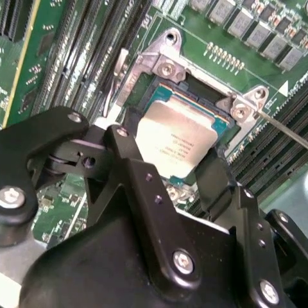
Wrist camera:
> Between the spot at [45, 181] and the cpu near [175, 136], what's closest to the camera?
the spot at [45, 181]
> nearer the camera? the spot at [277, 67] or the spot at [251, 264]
the spot at [251, 264]
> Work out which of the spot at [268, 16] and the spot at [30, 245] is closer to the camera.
the spot at [30, 245]
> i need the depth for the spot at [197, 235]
0.084 m
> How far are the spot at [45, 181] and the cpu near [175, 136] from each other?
0.073 m
